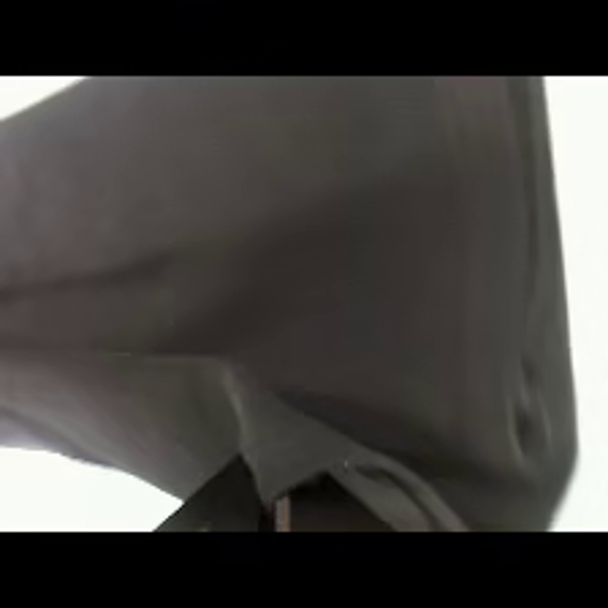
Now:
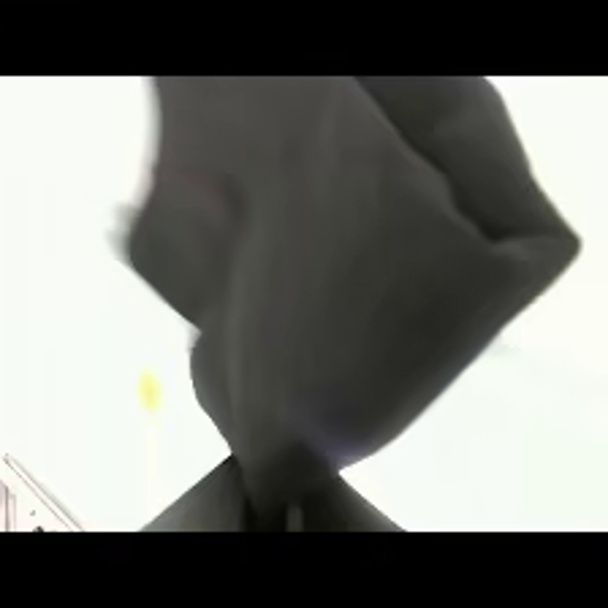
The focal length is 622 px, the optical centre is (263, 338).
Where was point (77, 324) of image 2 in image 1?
out of view
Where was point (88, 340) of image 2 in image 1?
out of view
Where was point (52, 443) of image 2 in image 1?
out of view
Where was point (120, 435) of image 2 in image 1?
out of view
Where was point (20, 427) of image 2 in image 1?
out of view
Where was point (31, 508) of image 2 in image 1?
out of view
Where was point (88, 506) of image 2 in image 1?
out of view
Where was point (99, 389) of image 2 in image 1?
out of view
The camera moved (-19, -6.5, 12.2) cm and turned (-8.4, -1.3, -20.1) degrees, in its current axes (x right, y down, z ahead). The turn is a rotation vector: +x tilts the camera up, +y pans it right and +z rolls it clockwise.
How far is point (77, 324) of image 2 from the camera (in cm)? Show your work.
Same point in image 1: out of view, so can't triangulate
Depth ≈ 54.9 cm
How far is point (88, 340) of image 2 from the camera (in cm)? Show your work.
Same point in image 1: out of view, so can't triangulate
Depth ≈ 54.2 cm
